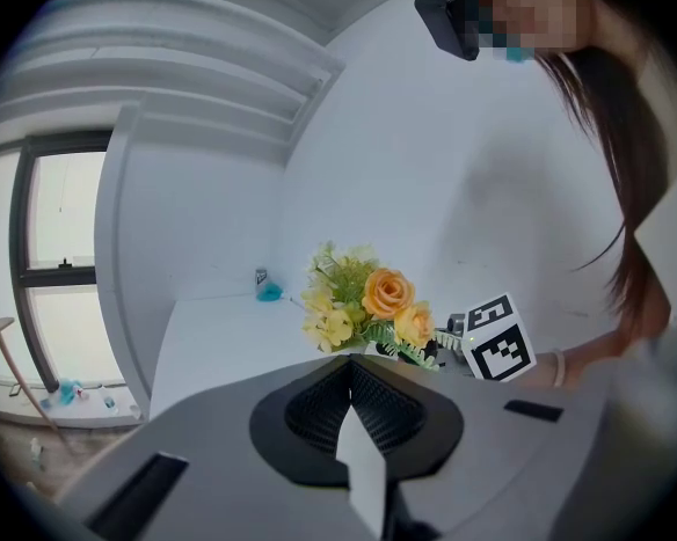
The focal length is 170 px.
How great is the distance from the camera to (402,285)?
13.5 cm

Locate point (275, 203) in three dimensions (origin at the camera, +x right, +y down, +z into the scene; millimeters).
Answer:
(-381, -402, 979)

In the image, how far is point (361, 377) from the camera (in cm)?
9.1

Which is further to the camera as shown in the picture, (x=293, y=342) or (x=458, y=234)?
(x=293, y=342)

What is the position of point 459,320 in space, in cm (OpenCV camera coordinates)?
(14.6, 6.1, 18.2)

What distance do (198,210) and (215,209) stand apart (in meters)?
0.082

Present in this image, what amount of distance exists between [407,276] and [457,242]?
15.5cm

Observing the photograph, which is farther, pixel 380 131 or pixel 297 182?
pixel 297 182

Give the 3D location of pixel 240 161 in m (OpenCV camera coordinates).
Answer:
(-0.539, -0.591, 0.792)

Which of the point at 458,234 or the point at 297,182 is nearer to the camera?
the point at 458,234

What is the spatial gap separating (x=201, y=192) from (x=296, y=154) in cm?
54.6

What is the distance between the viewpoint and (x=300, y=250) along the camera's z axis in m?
0.853

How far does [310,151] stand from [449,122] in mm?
652

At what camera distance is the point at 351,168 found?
0.573 m

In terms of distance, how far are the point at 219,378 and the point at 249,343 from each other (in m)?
0.185

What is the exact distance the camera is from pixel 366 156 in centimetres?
51.8

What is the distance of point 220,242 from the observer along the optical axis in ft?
2.704

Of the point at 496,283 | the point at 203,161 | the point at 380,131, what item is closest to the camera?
the point at 496,283

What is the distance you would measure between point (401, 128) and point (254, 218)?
84.3 cm

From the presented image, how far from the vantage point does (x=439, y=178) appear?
0.362 m

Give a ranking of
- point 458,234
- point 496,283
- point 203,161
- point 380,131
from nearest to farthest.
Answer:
point 496,283 < point 458,234 < point 380,131 < point 203,161

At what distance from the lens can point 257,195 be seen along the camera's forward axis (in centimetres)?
90.1

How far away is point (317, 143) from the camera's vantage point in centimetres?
71.6
